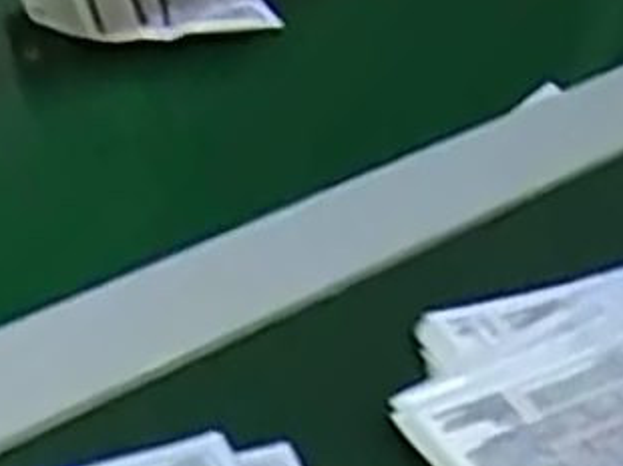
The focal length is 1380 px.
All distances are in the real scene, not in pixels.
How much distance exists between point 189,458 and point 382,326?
0.336ft

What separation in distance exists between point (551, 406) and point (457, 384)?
35 millimetres

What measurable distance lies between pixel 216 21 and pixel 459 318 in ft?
0.768

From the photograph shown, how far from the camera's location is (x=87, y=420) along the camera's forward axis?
1.650 ft

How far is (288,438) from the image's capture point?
49.5cm

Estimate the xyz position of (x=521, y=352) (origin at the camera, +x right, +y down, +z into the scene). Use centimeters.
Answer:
(8.0, 4.6, 54.0)

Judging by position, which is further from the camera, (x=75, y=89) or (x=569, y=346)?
(x=75, y=89)

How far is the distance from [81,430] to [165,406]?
0.106 feet

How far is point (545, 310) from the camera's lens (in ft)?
1.872

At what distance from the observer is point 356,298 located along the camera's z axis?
54.9 centimetres

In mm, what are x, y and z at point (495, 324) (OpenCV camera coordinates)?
(73, 36, 558)

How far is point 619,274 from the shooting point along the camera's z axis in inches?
22.98

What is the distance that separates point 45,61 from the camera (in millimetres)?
745

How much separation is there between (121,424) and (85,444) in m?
0.015

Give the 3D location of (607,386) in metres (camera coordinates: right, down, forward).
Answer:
(0.107, 0.056, 0.516)

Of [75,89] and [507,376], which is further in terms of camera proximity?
[75,89]

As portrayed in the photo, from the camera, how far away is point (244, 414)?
1.643 ft

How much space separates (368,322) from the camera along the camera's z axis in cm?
54.0

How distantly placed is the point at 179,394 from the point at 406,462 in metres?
0.085

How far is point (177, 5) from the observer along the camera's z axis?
72.7 centimetres
